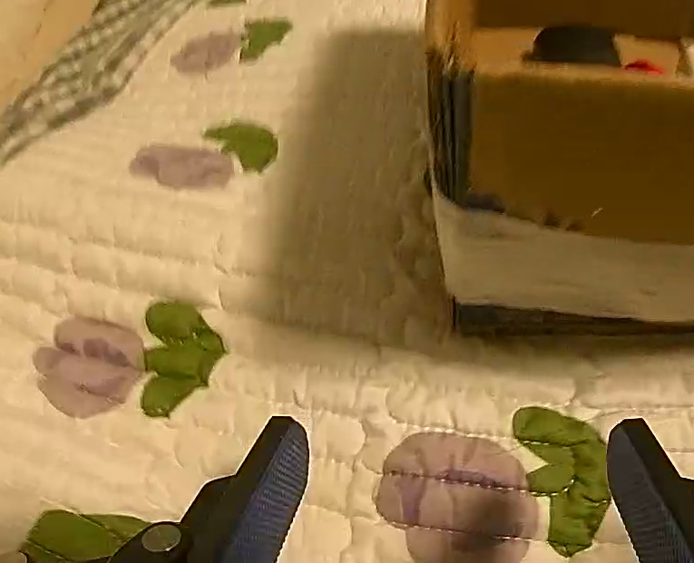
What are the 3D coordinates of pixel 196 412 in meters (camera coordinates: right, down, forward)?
(-0.049, 0.040, 0.170)

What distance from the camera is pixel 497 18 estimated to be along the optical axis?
26.0 cm

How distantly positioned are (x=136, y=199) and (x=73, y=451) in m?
0.10

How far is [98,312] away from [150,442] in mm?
56

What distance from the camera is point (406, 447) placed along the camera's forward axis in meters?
0.16

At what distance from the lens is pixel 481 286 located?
0.15 meters

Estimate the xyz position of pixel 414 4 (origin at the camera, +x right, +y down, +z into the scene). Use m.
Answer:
(0.033, -0.159, 0.293)

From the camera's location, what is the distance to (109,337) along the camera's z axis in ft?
0.61

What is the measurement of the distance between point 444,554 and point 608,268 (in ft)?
0.30

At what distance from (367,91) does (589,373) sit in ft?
0.54

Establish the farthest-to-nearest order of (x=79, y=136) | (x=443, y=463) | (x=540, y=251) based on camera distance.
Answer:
(x=79, y=136) → (x=443, y=463) → (x=540, y=251)

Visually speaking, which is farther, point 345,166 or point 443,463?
point 345,166

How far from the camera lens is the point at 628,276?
0.426 ft

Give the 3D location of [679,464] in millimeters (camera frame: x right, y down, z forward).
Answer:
(98, 56, 140)

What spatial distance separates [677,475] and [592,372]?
8.7cm

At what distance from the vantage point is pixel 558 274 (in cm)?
13.5

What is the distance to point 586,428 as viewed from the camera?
154 mm

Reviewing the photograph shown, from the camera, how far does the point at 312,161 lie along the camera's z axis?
22.9cm

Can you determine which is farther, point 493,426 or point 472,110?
point 493,426

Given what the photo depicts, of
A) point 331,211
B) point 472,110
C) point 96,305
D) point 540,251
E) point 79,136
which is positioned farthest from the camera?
point 79,136

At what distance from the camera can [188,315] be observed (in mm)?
188

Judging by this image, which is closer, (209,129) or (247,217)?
(247,217)

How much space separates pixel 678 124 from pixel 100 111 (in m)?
0.28
